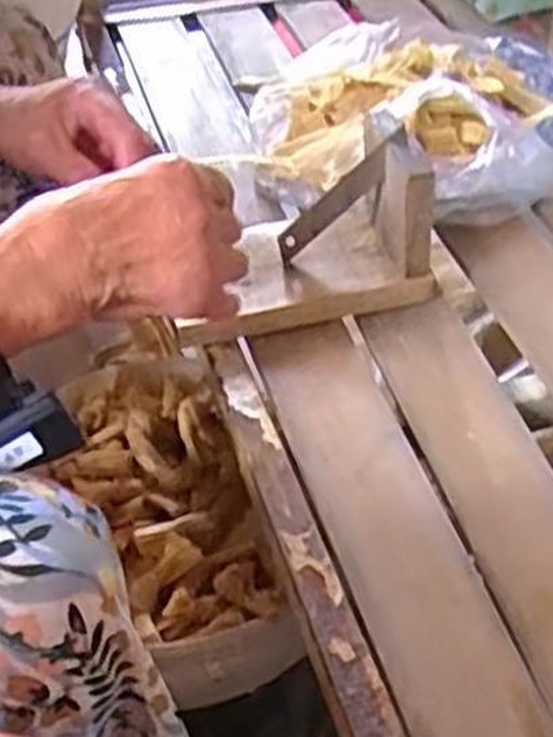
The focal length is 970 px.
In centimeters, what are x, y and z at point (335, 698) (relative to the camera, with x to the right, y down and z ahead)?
(2.5, 14.0, 39.9)

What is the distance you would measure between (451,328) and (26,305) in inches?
10.31

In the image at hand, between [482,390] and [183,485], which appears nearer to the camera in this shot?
[482,390]

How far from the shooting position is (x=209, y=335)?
0.570 meters

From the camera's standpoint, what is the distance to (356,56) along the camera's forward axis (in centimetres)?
80.6

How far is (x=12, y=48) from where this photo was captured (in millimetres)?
719

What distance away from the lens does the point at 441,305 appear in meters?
0.590

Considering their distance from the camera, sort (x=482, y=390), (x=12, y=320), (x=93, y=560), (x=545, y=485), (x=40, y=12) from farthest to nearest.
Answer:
(x=40, y=12) → (x=482, y=390) → (x=545, y=485) → (x=12, y=320) → (x=93, y=560)

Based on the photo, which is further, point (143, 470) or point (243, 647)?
point (143, 470)

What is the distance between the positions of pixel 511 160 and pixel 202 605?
34.6 centimetres

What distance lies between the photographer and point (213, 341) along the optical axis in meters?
0.573

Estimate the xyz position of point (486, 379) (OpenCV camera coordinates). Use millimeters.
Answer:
(118, 6, 541)

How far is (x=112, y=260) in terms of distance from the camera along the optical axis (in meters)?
0.441

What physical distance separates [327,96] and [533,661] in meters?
0.449

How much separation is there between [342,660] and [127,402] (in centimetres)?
32.5

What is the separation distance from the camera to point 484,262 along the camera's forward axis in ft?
2.031

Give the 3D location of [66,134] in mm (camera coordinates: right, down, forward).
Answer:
(-118, -130, 570)

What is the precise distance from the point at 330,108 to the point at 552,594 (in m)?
0.407

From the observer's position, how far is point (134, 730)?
1.422 ft

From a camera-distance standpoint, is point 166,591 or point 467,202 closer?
point 166,591

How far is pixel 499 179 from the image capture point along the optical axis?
2.087ft

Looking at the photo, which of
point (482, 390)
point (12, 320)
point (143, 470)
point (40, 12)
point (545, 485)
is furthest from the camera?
point (40, 12)

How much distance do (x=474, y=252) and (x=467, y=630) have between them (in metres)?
0.287
